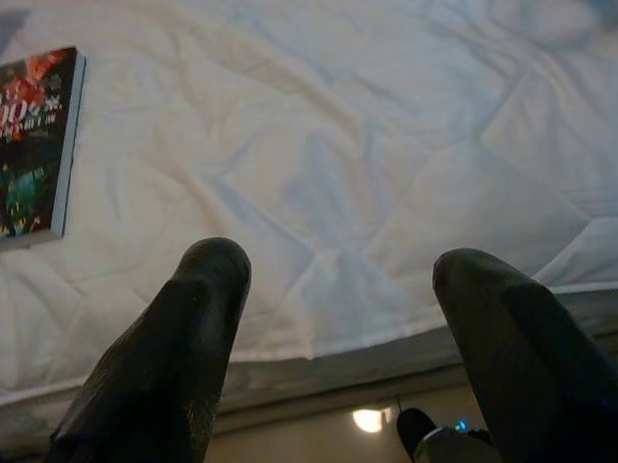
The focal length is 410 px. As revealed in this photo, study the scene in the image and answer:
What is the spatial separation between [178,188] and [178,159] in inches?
1.00

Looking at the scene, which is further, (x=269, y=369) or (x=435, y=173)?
(x=269, y=369)

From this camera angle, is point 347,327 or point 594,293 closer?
point 347,327

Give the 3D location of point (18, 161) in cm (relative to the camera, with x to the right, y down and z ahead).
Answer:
(-24.0, -5.8, 33.3)

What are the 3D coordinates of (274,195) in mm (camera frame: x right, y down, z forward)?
(-25, -26, 293)

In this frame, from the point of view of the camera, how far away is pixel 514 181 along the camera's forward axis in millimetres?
275

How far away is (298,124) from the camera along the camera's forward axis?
31.0 centimetres

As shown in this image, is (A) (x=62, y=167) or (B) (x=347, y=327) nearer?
(B) (x=347, y=327)

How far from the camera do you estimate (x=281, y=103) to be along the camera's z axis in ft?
1.049

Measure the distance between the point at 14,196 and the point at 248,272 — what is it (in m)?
0.310

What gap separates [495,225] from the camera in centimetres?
27.4

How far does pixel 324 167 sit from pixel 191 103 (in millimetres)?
131

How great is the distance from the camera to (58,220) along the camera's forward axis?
308 millimetres

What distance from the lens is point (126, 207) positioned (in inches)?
12.08

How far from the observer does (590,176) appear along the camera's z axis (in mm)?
270

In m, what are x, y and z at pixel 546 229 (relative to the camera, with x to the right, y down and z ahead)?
(0.160, -0.002, 0.273)

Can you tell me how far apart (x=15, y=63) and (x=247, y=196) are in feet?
0.928

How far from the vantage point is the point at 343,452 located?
850mm

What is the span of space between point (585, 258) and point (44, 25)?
0.537m

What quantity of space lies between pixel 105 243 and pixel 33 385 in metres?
0.115

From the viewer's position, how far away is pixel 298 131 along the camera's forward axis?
0.307m
